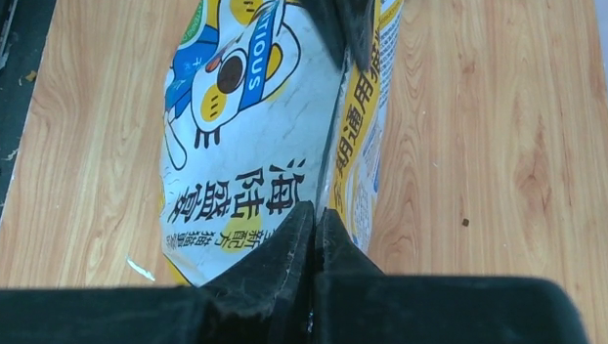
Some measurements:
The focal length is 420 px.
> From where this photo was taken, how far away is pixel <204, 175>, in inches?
8.8 inches
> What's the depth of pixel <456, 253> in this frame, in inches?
18.0 inches
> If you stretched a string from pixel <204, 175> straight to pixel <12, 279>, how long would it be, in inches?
9.4 inches
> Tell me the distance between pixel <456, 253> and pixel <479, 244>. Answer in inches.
1.3 inches
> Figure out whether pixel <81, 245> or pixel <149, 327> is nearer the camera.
pixel <149, 327>
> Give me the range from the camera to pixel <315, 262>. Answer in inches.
3.9 inches
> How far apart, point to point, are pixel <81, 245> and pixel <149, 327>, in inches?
15.1 inches
